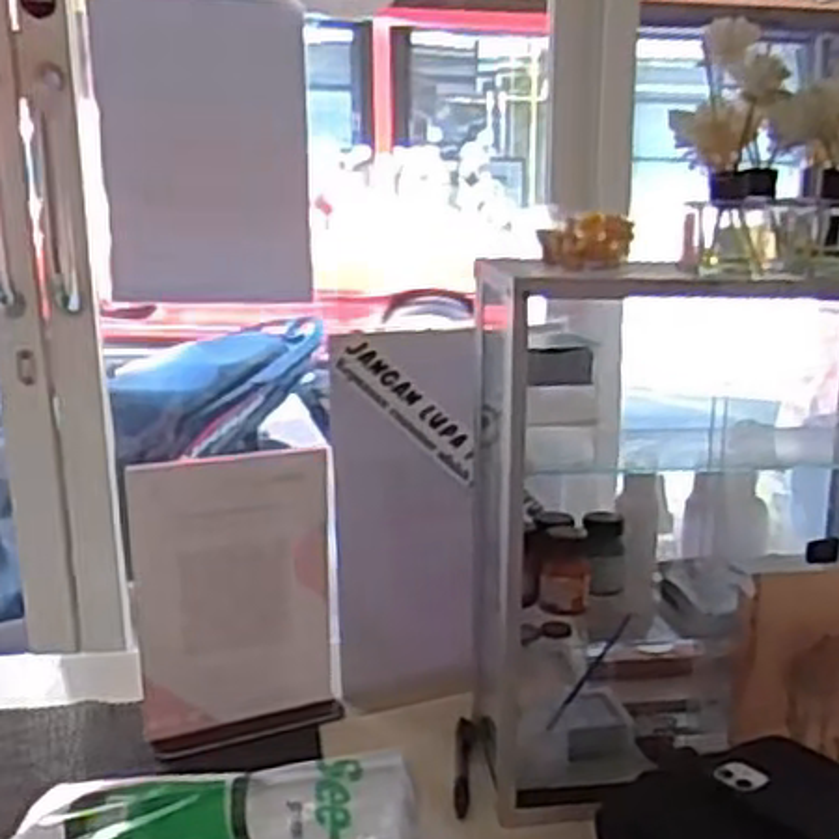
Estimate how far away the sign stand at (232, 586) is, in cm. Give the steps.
Opposite edges: (232, 454), (232, 746)
Actual span: about 22.3 cm
Span in pixels = 746 - 454 = 292 px
Focal length: about 1170 px
Depth = focal length * actual span / span in pixels = 1170 * 22.3 / 292 = 89.4 cm
